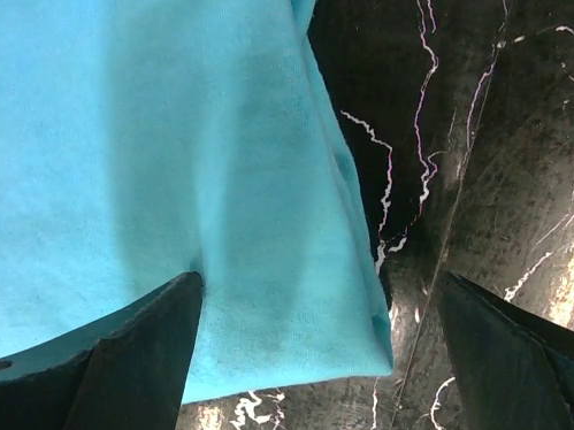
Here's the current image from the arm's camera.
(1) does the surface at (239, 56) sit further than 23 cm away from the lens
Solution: No
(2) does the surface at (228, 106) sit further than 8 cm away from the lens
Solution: Yes
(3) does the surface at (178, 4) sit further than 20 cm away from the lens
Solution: No
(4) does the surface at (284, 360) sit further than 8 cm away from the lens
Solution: Yes
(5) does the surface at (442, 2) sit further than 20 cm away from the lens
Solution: No
